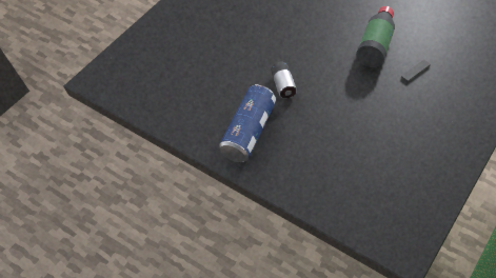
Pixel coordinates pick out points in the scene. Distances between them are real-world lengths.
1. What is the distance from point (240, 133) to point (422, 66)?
about 37.5 centimeters
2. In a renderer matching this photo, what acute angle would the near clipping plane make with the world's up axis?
about 54 deg
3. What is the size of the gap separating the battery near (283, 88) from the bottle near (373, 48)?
about 12.7 centimeters
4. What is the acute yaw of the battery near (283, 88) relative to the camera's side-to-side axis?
about 77 deg
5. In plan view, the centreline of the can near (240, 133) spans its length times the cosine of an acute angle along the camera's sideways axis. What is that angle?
about 67 deg
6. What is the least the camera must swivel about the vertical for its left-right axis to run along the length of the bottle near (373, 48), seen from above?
about 68 deg
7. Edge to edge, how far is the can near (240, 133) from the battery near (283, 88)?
about 1.7 centimeters
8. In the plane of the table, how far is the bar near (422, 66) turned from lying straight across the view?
about 38 deg
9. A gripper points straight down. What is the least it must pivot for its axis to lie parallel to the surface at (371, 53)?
about 1 deg
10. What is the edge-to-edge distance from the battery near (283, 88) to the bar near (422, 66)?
about 19.7 centimeters
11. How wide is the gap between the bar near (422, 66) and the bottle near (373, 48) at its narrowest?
about 4.2 centimeters
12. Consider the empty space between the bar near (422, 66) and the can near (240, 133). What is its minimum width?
about 24.0 centimeters
